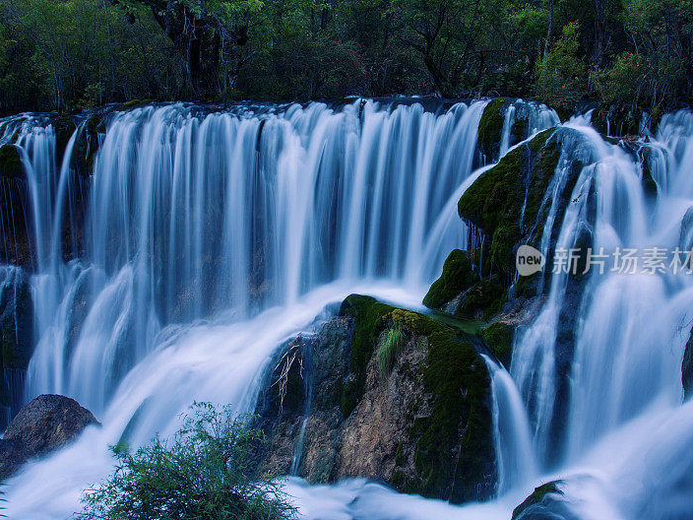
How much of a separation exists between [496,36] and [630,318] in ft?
42.6

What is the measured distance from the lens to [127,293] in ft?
35.2

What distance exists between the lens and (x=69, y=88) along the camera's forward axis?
16515 mm

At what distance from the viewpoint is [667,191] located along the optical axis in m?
7.73

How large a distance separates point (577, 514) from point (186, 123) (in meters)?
9.82

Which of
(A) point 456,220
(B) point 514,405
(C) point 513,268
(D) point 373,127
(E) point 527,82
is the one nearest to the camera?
(B) point 514,405

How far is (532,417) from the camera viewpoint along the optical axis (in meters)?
5.88

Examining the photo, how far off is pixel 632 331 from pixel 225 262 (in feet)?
23.9

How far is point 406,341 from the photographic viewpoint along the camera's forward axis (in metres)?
6.21

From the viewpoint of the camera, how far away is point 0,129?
11.6m

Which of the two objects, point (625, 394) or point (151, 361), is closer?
point (625, 394)

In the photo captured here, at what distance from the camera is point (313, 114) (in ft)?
36.2

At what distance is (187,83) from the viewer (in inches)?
626

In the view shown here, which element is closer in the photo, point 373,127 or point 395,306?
point 395,306

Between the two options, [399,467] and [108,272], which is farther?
[108,272]

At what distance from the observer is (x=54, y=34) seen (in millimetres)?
15453

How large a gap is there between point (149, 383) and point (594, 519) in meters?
7.01

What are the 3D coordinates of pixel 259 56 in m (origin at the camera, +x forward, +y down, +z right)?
(16.08, -6.14, -2.63)

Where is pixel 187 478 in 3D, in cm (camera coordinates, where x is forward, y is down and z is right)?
(442, 181, -132)

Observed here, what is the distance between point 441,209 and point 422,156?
120 cm

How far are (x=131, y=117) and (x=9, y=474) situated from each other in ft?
24.1

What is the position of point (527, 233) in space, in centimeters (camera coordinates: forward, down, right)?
(708, -35, 239)

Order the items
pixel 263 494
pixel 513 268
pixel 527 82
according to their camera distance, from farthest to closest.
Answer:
pixel 527 82 > pixel 513 268 > pixel 263 494
